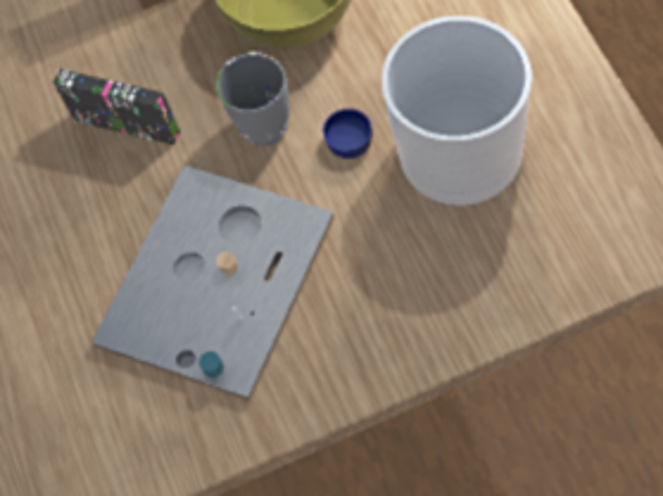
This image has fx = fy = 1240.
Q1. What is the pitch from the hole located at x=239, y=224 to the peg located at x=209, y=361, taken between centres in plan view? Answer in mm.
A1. ~149 mm

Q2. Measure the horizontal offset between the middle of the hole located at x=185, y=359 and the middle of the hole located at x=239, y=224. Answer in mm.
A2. ~145 mm

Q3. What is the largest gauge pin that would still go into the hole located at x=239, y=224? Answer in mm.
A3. ~43 mm

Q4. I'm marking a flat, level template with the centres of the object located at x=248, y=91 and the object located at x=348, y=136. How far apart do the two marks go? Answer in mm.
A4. ~88 mm

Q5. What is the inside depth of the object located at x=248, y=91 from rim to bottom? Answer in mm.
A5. ~76 mm

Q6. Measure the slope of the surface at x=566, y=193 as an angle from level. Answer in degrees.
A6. ~0 deg

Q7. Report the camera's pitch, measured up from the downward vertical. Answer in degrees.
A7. ~28 deg

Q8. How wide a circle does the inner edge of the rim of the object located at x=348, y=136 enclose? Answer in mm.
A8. ~47 mm

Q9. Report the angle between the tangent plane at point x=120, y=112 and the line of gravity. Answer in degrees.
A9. ~0 deg

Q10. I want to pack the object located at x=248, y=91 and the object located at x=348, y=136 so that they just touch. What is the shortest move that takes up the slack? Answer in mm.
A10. ~35 mm

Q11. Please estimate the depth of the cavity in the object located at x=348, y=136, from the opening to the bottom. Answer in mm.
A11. ~15 mm

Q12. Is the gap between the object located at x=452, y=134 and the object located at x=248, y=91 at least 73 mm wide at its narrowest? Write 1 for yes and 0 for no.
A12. 1

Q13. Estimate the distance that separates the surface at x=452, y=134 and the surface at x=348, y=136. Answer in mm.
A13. ~105 mm

